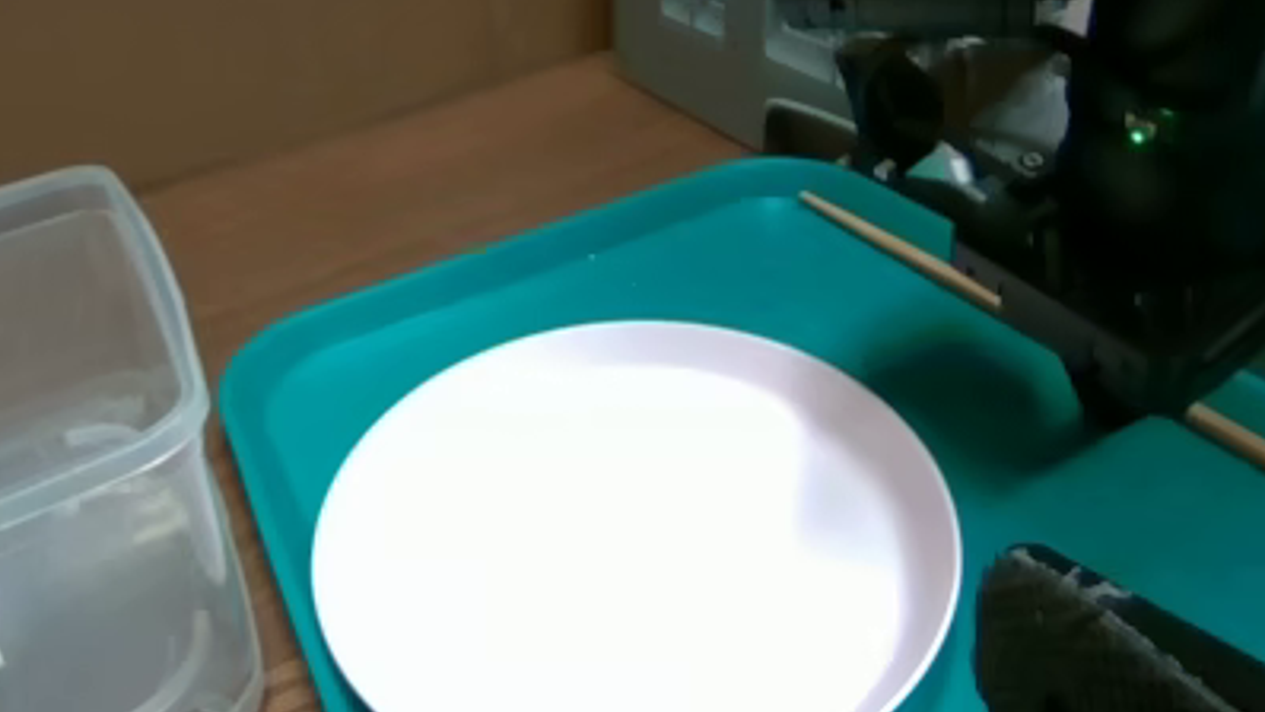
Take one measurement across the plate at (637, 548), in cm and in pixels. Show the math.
Real span: about 18.2 cm
Opposite edges: (313, 554), (958, 554)
Apparent span = 958 - 313 = 645 px
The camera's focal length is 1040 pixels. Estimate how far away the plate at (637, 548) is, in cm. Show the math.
Distance = focal length * real span / apparent span = 1040 * 18.2 / 645 = 29.3 cm
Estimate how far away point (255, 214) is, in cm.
56.1
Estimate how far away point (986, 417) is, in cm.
34.9
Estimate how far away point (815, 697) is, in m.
0.262
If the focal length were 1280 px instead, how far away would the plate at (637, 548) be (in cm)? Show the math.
Distance = focal length * real span / apparent span = 1280 * 18.2 / 645 = 36.1 cm
